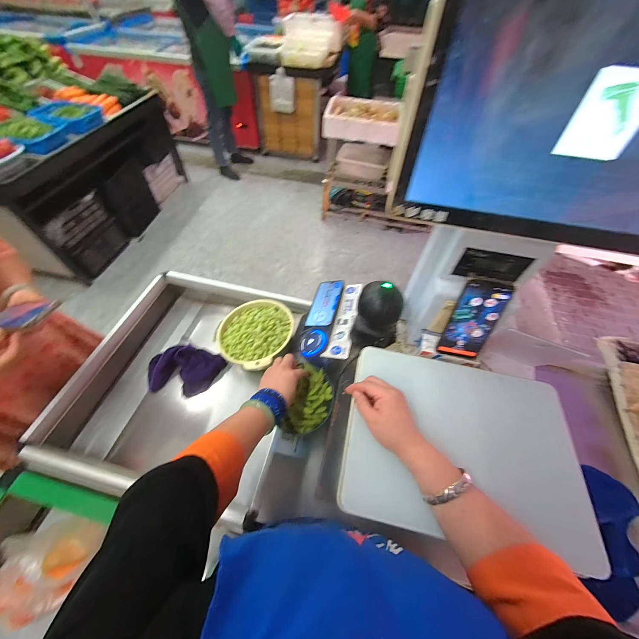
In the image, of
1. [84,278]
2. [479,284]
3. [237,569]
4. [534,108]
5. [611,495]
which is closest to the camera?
[237,569]

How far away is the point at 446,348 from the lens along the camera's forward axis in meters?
0.50

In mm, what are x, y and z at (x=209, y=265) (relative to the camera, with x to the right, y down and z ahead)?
(-876, -430, 2150)

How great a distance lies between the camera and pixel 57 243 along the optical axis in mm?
1673

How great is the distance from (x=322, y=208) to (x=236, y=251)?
2.847ft

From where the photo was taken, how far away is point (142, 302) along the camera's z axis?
31.19 inches

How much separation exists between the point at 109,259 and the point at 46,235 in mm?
501

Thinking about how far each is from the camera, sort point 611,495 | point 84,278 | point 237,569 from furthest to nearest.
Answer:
point 84,278 → point 611,495 → point 237,569

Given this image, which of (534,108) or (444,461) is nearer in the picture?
(534,108)

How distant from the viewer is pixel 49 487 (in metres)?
0.59

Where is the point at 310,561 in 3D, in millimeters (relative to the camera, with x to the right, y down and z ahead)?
(-8, 206, 229)

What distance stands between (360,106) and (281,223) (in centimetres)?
108.9

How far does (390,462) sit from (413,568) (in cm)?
12.0

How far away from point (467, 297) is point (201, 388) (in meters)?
0.64

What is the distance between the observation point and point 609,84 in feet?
0.81

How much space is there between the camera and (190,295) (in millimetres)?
914

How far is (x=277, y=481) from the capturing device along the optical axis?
1.820ft

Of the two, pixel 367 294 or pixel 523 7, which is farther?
pixel 367 294

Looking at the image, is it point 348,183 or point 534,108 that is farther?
point 348,183

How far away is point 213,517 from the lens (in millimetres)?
316

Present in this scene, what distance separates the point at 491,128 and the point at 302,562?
18.07 inches

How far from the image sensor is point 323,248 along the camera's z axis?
221.2 centimetres

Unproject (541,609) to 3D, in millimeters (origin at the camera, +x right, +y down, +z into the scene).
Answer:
(197, 258, 239)
